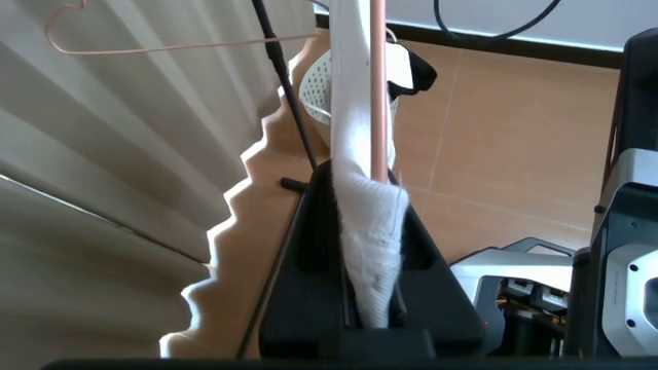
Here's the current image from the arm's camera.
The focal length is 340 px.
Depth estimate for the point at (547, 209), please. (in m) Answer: Maybe 1.297 metres.
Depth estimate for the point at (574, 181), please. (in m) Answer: Maybe 1.323 metres.
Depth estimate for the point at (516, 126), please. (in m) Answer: Maybe 1.464 metres.
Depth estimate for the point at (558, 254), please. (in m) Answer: Maybe 1.007 metres.
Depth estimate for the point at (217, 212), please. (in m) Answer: Maybe 1.330 metres.
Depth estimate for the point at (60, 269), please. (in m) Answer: Maybe 0.785 metres.
